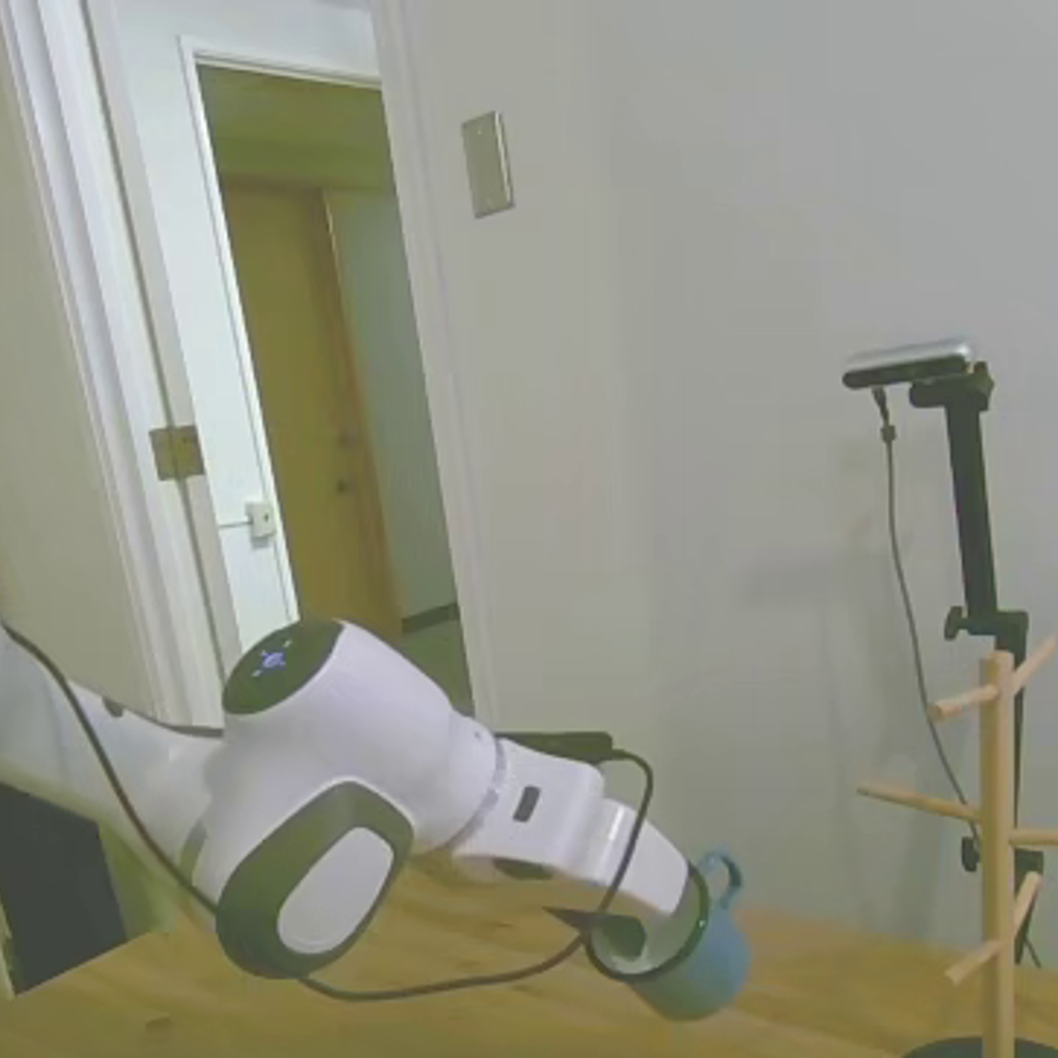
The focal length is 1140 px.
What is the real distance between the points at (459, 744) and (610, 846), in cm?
10.0
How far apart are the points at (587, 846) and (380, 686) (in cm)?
14.6
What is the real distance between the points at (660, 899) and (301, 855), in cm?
20.7
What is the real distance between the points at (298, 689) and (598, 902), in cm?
22.8
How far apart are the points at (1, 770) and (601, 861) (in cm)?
31.1
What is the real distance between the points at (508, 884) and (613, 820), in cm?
10.7
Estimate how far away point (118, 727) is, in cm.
61.0
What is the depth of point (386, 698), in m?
0.57
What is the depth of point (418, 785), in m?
0.59
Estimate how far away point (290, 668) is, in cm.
55.8
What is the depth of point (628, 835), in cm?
63.1
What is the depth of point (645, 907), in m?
0.64
